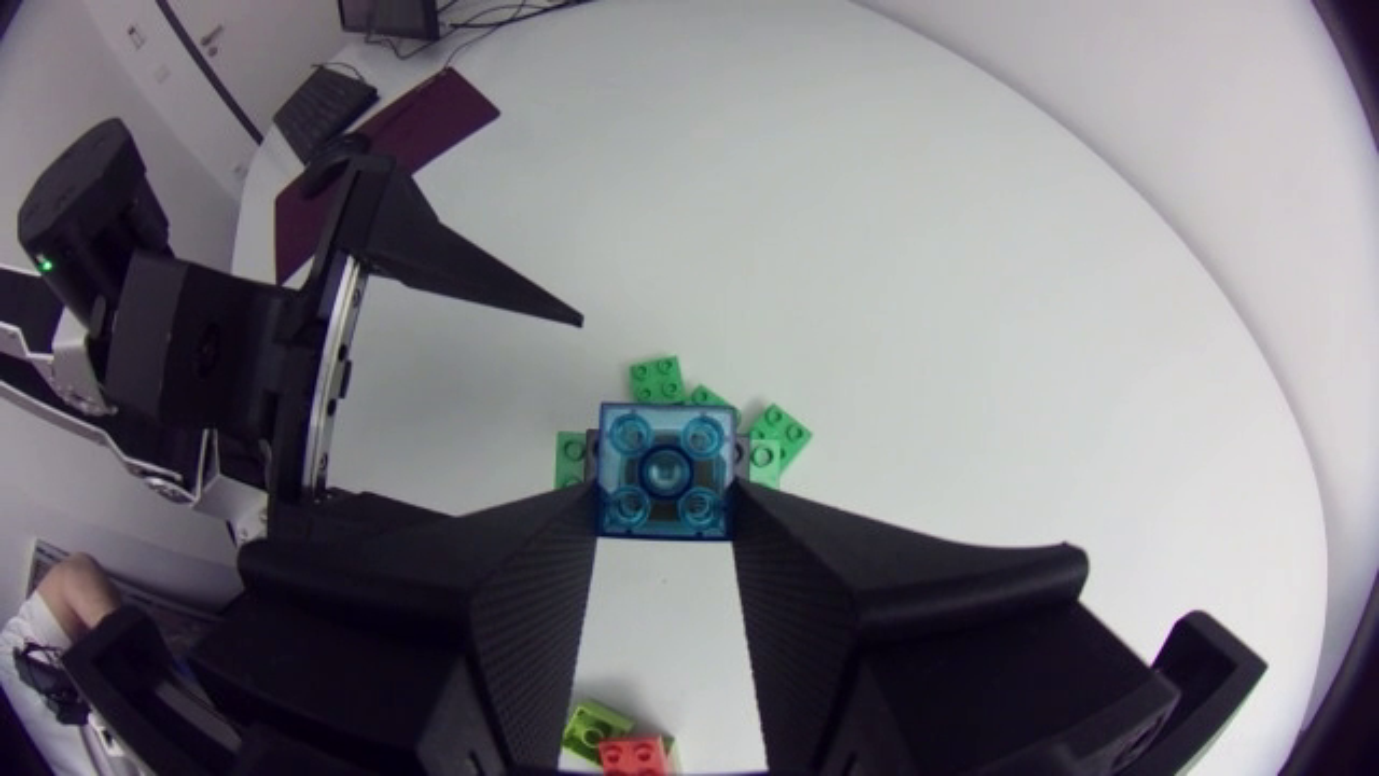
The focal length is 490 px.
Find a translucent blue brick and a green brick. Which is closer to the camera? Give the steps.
Translucent blue brick: at (662, 440), depth ≈ 10.9 cm
Green brick: at (595, 723), depth ≈ 22.2 cm
Comparison: 10.9 < 22.2
Closer to the camera: translucent blue brick
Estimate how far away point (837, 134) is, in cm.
41.2
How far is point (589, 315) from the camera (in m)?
0.36
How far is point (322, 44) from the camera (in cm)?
153.5
